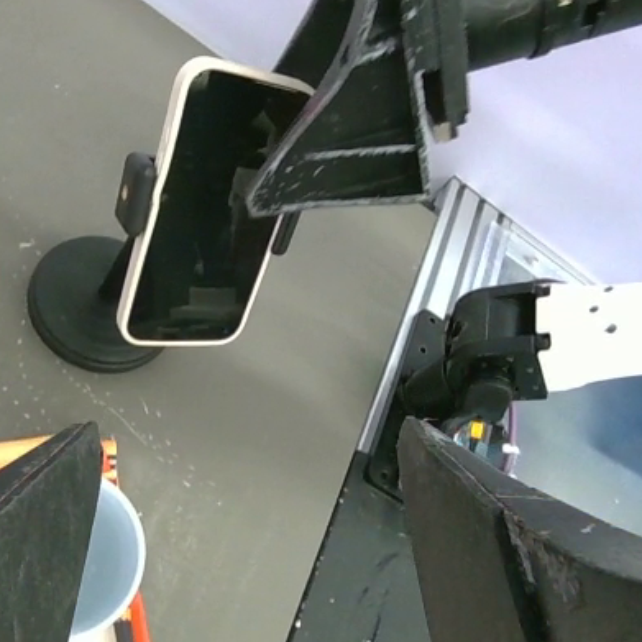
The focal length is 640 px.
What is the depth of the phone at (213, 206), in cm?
33.9
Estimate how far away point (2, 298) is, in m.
0.464
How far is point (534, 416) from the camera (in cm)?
64.3
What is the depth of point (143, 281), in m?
0.329
